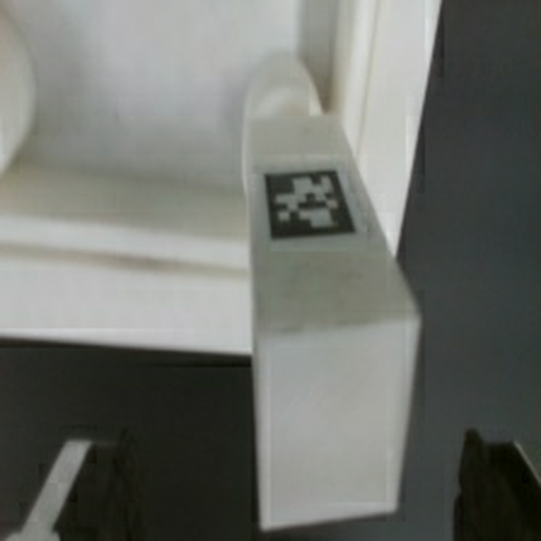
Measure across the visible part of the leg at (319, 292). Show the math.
Real size ≈ 2.8 cm
Opposite edges: (255, 295), (407, 288)
Apparent size = √((407 - 255)² + (295 - 288)²) = 152 px
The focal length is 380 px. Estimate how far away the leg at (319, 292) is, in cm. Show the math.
Distance from the camera = focal length · real size / apparent size = 380 · 2.8 / 152 = 7.0 cm
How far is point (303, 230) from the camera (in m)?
0.084
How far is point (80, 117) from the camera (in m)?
0.156
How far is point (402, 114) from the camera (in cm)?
13.8
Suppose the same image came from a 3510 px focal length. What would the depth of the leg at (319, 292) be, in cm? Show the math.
Distance from the camera = focal length · real size / apparent size = 3510 · 2.8 / 152 = 64.7 cm
